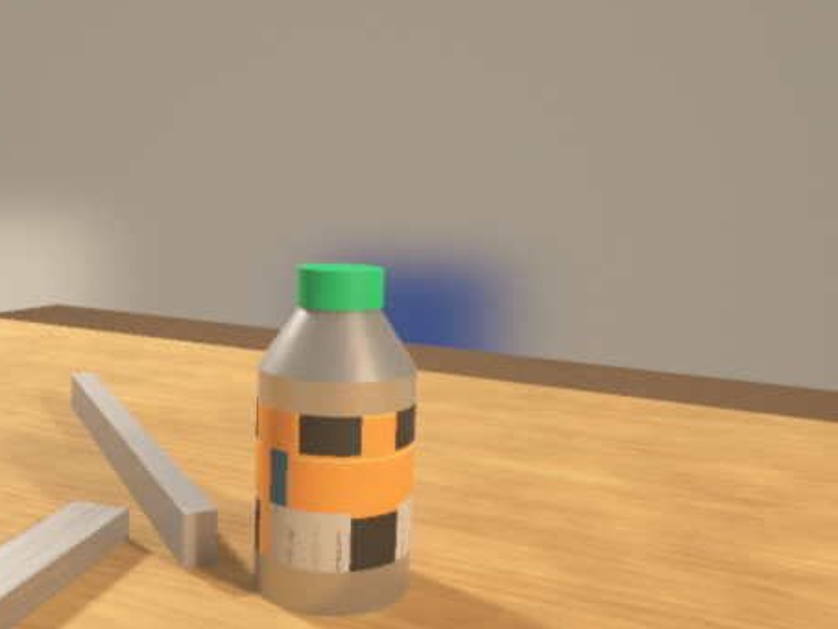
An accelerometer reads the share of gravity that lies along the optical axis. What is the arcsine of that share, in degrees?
8
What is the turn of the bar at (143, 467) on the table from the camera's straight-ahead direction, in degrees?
30
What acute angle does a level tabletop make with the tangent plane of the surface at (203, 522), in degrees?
89
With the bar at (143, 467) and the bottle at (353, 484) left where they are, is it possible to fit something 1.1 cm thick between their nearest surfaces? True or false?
True.
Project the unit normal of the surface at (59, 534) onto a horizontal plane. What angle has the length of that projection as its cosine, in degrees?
90
